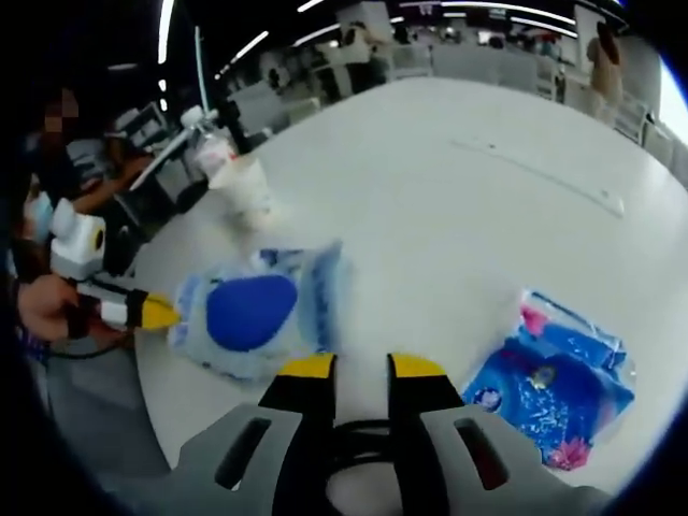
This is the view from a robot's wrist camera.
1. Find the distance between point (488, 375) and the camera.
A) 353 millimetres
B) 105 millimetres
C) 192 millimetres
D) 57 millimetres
B
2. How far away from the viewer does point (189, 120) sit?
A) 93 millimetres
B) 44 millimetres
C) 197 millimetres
C
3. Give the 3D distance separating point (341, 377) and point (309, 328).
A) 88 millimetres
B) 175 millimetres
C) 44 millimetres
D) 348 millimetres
C
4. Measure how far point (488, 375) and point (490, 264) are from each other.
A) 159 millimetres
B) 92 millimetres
B
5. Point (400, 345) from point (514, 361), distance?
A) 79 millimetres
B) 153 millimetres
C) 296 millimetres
A
